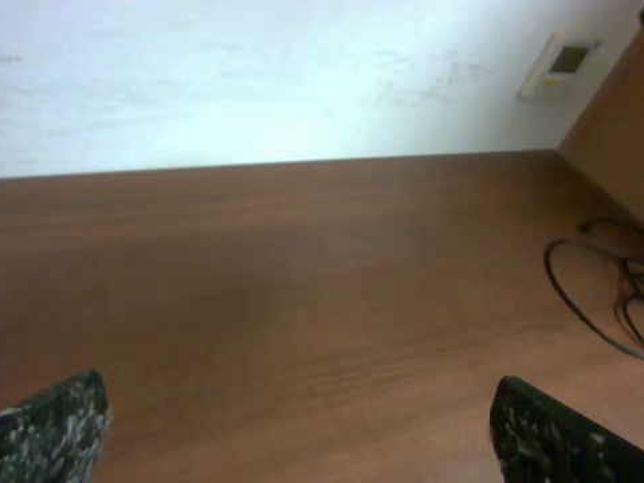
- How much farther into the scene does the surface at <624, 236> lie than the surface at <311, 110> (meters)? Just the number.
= 0.153
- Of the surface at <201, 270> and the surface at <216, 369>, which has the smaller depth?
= surface at <216, 369>
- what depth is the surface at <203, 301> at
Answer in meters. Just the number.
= 0.525
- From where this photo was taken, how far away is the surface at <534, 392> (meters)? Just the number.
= 0.085
